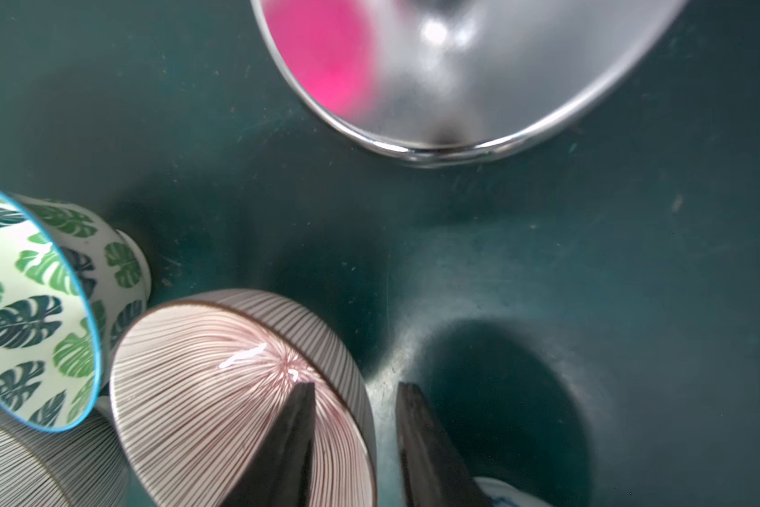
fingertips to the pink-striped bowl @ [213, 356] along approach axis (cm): 3.9
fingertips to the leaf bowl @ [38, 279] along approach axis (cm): 9.4
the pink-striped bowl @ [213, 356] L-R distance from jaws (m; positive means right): -0.061
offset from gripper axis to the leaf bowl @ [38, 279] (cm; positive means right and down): (-19.4, 2.3)
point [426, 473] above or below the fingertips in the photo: below
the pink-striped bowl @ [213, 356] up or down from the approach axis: down
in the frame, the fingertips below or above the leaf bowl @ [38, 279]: below
